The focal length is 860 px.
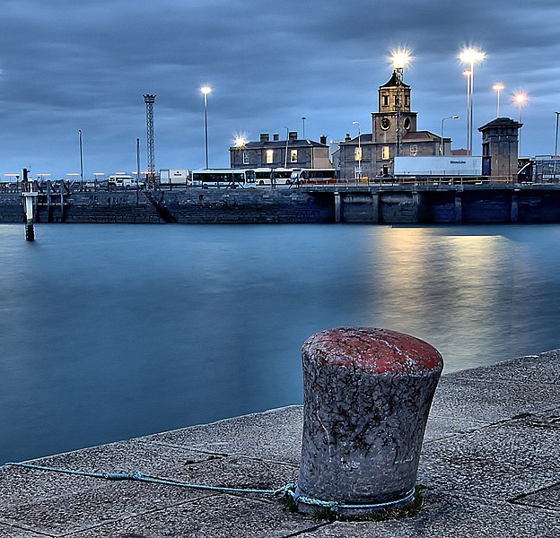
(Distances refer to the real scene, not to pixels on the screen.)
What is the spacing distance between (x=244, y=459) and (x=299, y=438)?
817mm

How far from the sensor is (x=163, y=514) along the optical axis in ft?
18.0

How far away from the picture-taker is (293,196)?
3088 inches

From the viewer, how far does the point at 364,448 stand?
5.23m

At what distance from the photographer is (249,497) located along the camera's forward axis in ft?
19.0

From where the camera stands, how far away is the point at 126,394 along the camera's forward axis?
15.4 m

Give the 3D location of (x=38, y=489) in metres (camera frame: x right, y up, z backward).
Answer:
(-1.77, -1.61, -6.28)

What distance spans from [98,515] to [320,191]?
236 ft

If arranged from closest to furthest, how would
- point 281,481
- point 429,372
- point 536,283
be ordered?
point 429,372 < point 281,481 < point 536,283

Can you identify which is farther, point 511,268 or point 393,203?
point 393,203

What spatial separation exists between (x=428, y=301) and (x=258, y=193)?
4954 centimetres

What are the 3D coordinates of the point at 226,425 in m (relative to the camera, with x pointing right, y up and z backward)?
(-0.52, -1.52, -8.32)

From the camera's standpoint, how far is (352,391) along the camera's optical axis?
16.9 feet

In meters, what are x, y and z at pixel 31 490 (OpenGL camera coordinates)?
(-1.81, -1.61, -6.25)

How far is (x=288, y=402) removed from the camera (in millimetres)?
14750

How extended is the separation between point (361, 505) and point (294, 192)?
73.5m

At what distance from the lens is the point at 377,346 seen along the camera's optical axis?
5.25 metres

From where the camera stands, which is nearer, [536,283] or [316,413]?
[316,413]

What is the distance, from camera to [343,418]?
17.1ft

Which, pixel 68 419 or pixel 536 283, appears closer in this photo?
pixel 68 419

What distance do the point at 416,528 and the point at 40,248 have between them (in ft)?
181

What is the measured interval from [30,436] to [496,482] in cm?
844

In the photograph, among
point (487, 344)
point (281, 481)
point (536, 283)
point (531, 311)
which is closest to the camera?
point (281, 481)
